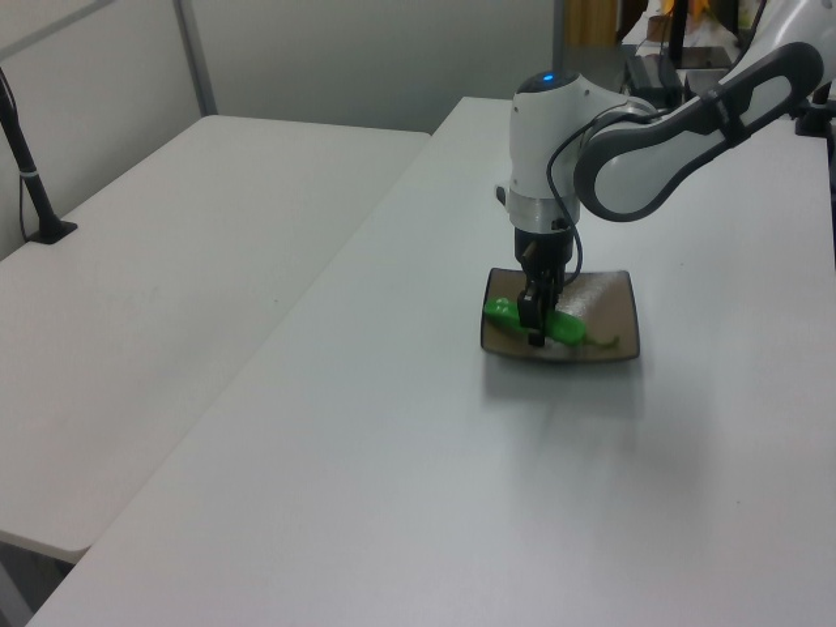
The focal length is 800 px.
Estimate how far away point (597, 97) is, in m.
0.896
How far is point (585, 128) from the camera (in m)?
0.914
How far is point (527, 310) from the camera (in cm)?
102.1
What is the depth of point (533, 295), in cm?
100.9
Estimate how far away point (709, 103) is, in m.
0.789
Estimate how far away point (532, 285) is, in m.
1.016
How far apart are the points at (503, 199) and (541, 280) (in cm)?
11.7
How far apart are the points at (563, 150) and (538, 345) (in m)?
0.283
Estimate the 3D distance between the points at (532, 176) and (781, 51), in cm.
28.9
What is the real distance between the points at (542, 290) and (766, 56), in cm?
37.7
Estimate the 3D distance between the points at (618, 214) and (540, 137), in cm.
13.1
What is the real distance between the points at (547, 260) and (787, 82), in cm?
33.6
